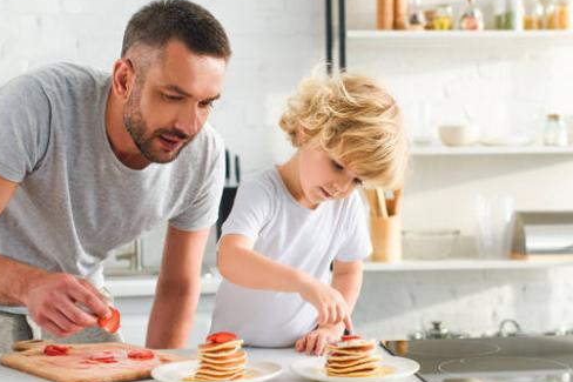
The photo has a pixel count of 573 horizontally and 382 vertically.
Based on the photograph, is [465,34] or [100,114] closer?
[100,114]

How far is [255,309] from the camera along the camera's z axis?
225 cm

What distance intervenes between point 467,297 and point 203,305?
4.08 ft

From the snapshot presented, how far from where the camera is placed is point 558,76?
12.9ft

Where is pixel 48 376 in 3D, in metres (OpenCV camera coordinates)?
(-0.40, 0.31, 1.57)

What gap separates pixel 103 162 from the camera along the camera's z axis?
2.04m

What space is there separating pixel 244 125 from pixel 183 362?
2.19m

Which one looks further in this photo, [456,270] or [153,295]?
[456,270]

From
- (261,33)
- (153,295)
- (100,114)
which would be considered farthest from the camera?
(261,33)

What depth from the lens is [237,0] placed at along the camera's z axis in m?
3.74

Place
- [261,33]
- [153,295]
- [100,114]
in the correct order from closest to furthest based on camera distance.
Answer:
1. [100,114]
2. [153,295]
3. [261,33]

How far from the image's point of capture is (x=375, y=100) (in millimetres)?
2205

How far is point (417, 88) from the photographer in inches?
152

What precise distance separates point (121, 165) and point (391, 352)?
0.69 metres

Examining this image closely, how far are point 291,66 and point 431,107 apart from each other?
0.59 meters

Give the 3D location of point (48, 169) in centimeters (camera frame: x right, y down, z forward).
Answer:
(-51, -5, 202)

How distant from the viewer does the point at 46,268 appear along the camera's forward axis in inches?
84.7

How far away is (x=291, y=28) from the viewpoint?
3769 millimetres

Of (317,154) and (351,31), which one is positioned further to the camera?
(351,31)

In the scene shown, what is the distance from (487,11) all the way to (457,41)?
0.26m

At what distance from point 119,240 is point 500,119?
7.11ft

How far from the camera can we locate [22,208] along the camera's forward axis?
6.88 ft

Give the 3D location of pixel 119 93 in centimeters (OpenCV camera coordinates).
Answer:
(-34, -20, 193)
